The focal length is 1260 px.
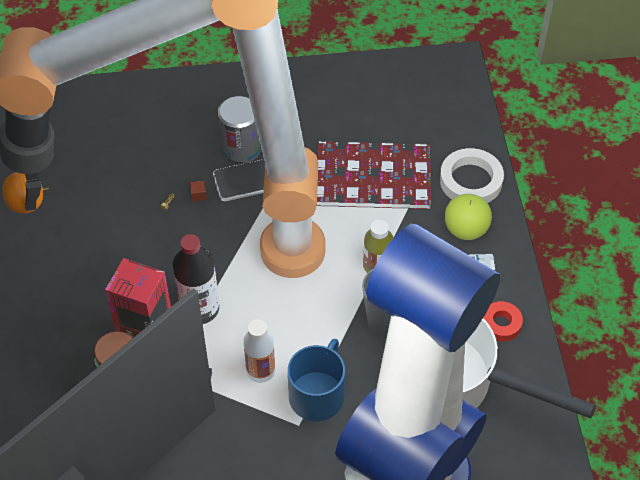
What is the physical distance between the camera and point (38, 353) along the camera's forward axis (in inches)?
82.15

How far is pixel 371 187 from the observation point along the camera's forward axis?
2269 mm

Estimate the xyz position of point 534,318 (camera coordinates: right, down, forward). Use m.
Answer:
(0.362, 0.132, 2.125)

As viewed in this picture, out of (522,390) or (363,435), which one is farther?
(522,390)

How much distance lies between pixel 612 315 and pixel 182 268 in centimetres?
146.5

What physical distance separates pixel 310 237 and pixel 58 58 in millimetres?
575

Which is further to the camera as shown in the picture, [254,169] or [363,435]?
[254,169]

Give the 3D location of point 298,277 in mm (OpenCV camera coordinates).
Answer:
(-37, 65, 2167)

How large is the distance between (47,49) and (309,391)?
26.96 inches

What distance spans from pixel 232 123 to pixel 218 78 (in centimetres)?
23.9

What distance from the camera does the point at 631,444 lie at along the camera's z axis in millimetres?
2913

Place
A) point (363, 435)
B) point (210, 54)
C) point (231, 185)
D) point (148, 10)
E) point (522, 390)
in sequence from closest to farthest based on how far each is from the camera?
point (363, 435), point (148, 10), point (522, 390), point (231, 185), point (210, 54)

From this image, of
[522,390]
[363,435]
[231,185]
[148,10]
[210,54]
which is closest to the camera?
[363,435]

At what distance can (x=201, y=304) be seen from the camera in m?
2.068

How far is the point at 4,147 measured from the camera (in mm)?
1935

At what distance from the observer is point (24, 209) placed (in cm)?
206.4

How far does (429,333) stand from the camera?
1.399 meters

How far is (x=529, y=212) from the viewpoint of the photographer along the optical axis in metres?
3.297

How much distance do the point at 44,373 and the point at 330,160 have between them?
2.106 ft

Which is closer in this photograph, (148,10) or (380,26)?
(148,10)

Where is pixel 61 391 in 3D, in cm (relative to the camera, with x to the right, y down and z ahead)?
(-42.0, 24.6, 204.6)

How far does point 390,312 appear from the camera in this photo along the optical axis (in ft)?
4.688

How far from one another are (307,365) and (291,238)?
0.221 meters
